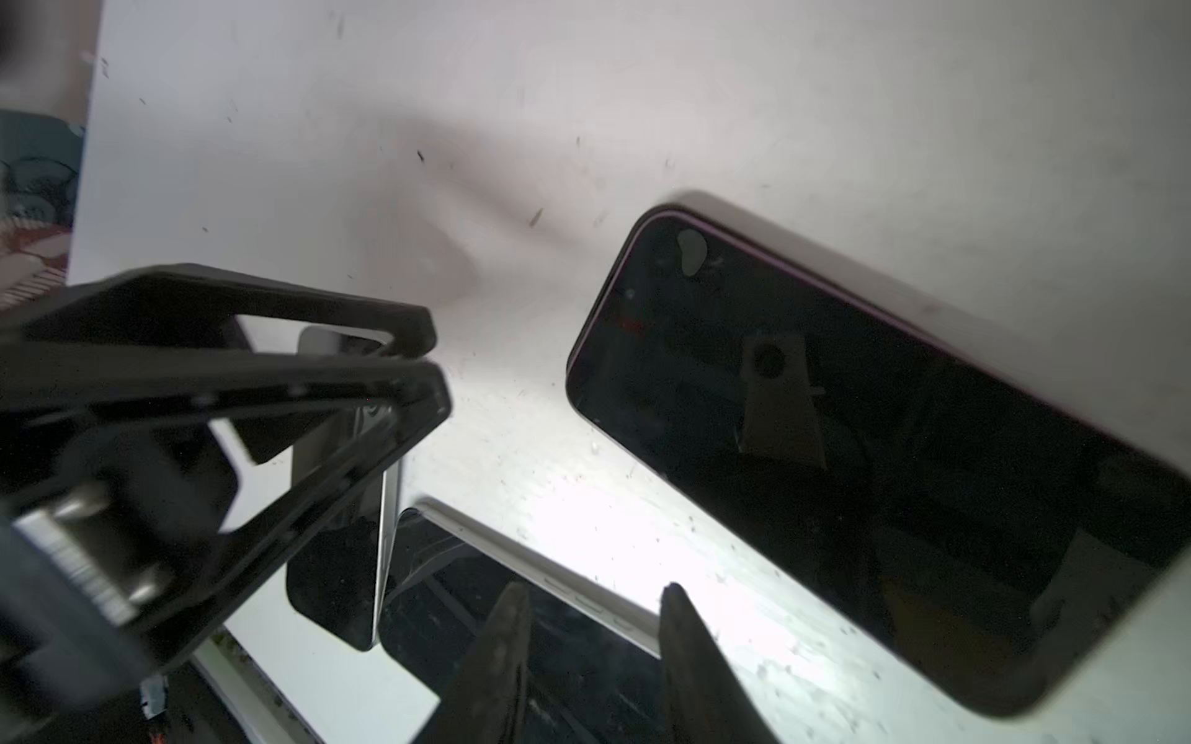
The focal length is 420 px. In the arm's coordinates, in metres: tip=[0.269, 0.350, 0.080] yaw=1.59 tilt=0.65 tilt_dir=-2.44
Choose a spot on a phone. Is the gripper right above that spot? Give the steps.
Phone: pixel (974, 522)
Where the gripper would land: (667, 515)
Gap right in the image: about 0.087 m
Gap up in the image: about 0.009 m
Image right, in the arm's axes = (cos(yaw), sin(yaw)) = (cos(1.59), sin(1.59)) = (-0.019, 1.000)
Image up, in the arm's axes = (-sin(yaw), cos(yaw)) = (-1.000, -0.019)
Move = gap right * image right + gap up * image up = 0.087 * (-0.019, 1.000) + 0.009 * (-1.000, -0.019) = (-0.011, 0.087) m
New position = tip + move = (0.269, 0.350) + (-0.011, 0.087) = (0.258, 0.437) m
Length of the move = sqrt((-0.011)^2 + 0.087^2) = 0.088 m
Lined up (within 0.02 m)? 0.088 >= 0.02, so no
